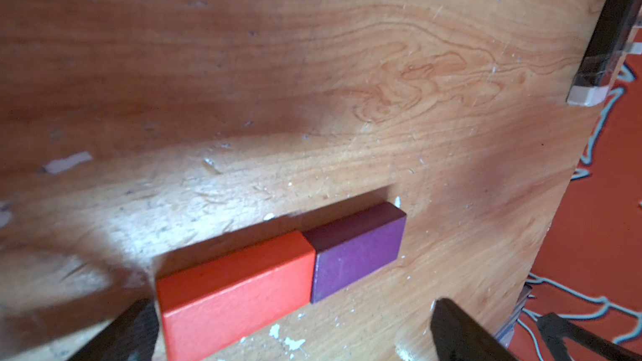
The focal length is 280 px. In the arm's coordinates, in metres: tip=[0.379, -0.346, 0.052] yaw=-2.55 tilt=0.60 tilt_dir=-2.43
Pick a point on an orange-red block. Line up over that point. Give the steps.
Orange-red block: pixel (225, 298)
Spot straight below the gripper: (267, 279)
Error right in the picture: about -0.017 m
Error up in the picture: about 0.000 m
Picture right, in the arm's axes = (cos(yaw), sin(yaw)) = (cos(-2.55), sin(-2.55)) = (-0.830, -0.558)
Picture up, in the arm's axes = (-sin(yaw), cos(yaw)) = (0.558, -0.830)
Move = error right * picture right + error up * picture up = -0.017 * (-0.830, -0.558) + 0.000 * (0.558, -0.830) = (0.014, 0.009) m
Target = tip + move = (0.379, -0.346) + (0.014, 0.009) = (0.393, -0.337) m
Length of the move = sqrt(0.014^2 + 0.009^2) = 0.017 m
Lined up to begin with (within 0.02 m)? 0.017 < 0.02, so yes
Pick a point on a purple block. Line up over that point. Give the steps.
Purple block: pixel (356, 243)
Spot straight below the gripper: (267, 279)
Error right in the picture: about 0.045 m
Error up in the picture: about -0.004 m
Picture right, in the arm's axes = (cos(yaw), sin(yaw)) = (cos(-2.55), sin(-2.55)) = (-0.830, -0.558)
Picture up, in the arm's axes = (-sin(yaw), cos(yaw)) = (0.558, -0.830)
Move = error right * picture right + error up * picture up = 0.045 * (-0.830, -0.558) + (-0.004) * (0.558, -0.830) = (-0.040, -0.022) m
Target = tip + move = (0.379, -0.346) + (-0.040, -0.022) = (0.339, -0.368) m
Length of the move = sqrt((-0.040)^2 + (-0.022)^2) = 0.046 m
Lined up to begin with (within 0.02 m)? 0.046 >= 0.02, so no
